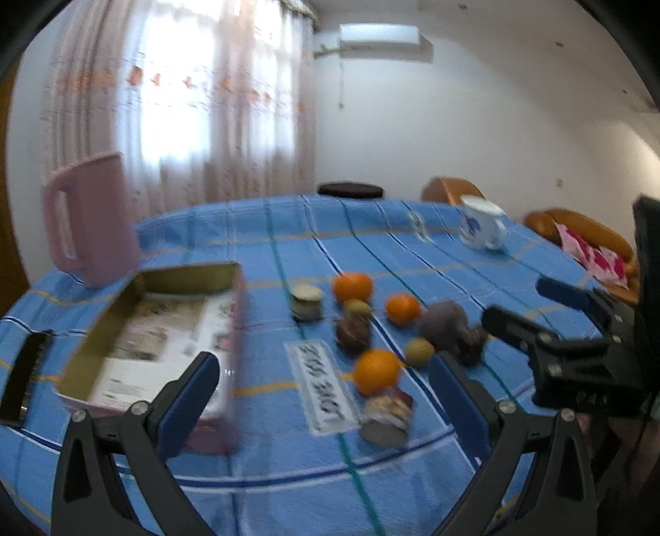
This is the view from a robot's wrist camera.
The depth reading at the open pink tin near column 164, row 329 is 22.9 cm.
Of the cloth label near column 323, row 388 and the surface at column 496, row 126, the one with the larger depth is the surface at column 496, row 126.
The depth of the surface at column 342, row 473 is 12.3 cm.
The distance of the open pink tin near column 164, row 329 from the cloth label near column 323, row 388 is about 18.0 cm.
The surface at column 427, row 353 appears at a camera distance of 19.6 cm.
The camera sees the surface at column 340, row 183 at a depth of 226.4 cm.
